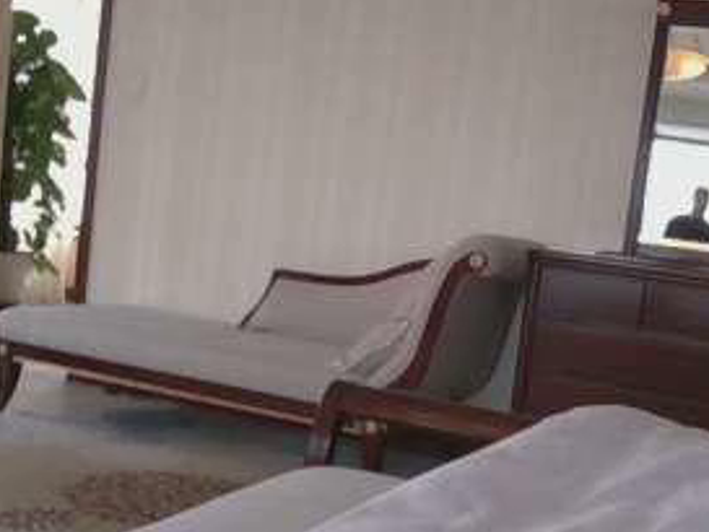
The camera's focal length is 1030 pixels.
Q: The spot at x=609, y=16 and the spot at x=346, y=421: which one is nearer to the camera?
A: The spot at x=346, y=421.
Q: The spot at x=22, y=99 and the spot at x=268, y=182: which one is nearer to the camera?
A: The spot at x=268, y=182.
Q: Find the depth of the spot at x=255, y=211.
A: 13.9ft.
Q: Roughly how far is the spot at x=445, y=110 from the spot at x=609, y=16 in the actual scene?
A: 2.3ft.
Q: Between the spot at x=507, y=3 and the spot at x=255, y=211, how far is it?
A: 4.2ft.
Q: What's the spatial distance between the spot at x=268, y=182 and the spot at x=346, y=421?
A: 7.7ft.
